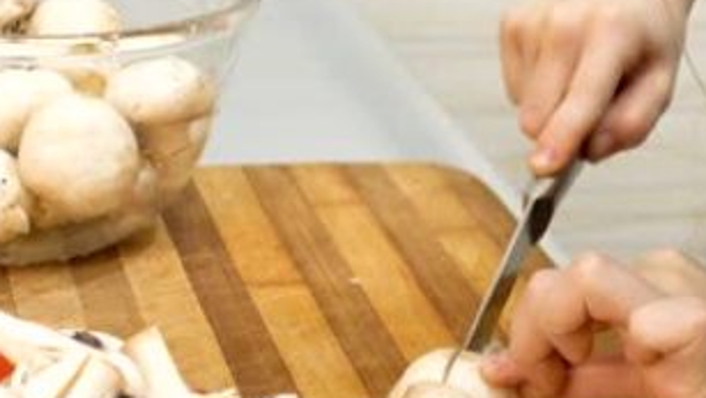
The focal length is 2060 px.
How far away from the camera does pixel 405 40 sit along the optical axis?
159cm

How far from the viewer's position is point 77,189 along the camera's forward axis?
906mm

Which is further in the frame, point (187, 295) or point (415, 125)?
point (415, 125)

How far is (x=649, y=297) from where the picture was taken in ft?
2.50

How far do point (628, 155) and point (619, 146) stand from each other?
2.63 ft

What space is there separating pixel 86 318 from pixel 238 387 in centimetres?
9

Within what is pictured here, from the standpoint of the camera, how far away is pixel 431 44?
159cm

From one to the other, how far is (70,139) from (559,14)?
9.3 inches

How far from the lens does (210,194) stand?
3.36 feet

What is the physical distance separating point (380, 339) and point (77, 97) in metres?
0.17

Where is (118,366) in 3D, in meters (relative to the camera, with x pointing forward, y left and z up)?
(0.72, 0.08, -0.06)

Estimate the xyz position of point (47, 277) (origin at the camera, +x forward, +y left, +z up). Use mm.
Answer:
(930, 136, -35)

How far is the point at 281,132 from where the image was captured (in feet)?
3.76

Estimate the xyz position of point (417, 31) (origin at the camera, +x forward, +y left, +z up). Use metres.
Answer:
(1.58, -0.05, 0.13)

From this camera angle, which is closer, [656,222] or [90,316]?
[90,316]

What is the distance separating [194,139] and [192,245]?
0.05m

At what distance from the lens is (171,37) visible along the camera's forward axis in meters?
0.92

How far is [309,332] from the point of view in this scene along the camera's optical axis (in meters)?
0.89

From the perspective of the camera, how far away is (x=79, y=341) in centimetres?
75

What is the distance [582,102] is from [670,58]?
0.25 ft

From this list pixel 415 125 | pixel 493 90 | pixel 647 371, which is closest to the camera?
pixel 647 371

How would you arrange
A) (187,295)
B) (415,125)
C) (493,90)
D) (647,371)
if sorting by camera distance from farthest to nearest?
(493,90) > (415,125) > (187,295) > (647,371)
